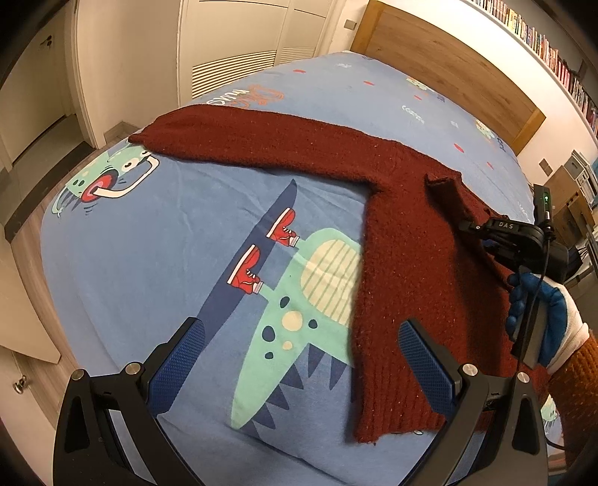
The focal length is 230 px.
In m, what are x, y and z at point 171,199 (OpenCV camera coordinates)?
(-0.147, -0.065, 0.233)

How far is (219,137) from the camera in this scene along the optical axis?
0.284 m

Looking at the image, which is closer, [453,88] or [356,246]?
[356,246]

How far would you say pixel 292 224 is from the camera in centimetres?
24.3

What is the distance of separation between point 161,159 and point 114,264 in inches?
6.39

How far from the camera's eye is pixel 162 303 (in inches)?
7.08

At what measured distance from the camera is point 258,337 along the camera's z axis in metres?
0.184

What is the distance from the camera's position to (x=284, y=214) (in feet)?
0.811

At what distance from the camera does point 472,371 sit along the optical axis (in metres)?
0.061

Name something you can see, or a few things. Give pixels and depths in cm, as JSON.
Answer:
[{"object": "blue cartoon-print bedsheet", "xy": [168, 243], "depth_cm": 20.7}]

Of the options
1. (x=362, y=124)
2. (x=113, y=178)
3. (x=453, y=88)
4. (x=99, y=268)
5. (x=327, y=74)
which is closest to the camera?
(x=99, y=268)

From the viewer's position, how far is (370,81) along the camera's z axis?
0.632 m

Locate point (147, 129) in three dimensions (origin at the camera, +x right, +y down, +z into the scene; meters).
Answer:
(-0.256, -0.214, 0.288)

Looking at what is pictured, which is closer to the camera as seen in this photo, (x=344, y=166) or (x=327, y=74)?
(x=344, y=166)

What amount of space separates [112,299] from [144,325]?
0.047 metres

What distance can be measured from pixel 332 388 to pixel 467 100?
73.24 inches

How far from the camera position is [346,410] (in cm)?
16.4

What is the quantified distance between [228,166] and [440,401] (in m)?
0.301
